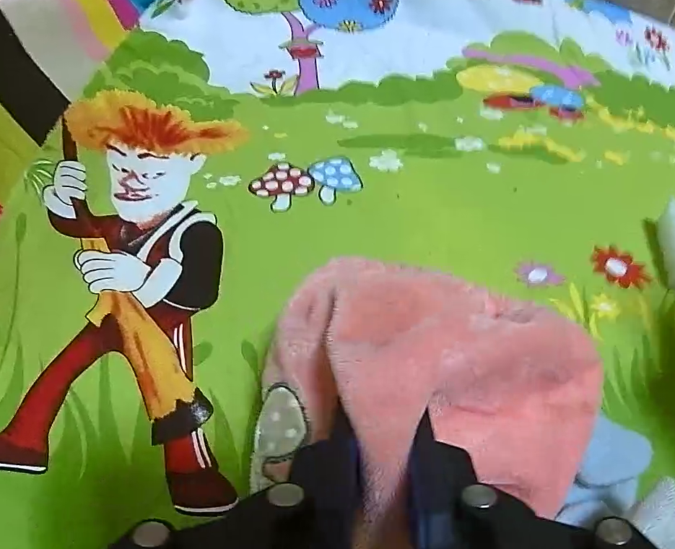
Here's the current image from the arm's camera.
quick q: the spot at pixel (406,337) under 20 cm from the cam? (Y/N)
Y
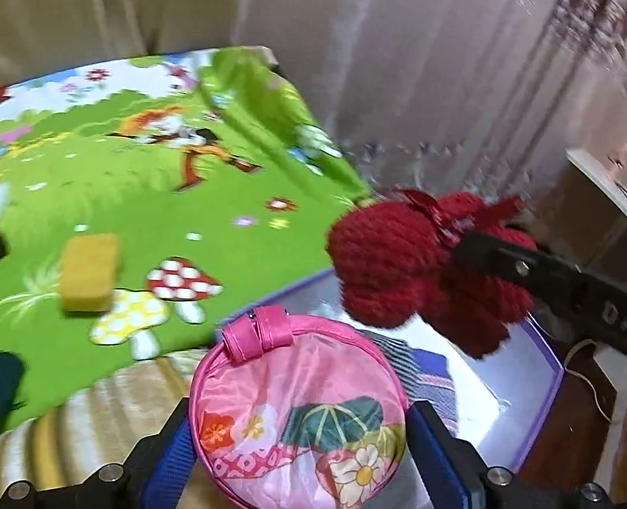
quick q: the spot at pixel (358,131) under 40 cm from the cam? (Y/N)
N
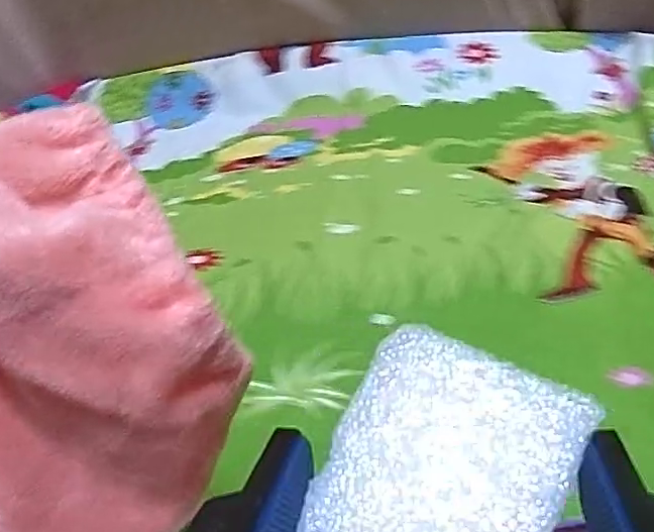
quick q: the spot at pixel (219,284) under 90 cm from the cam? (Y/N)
Y
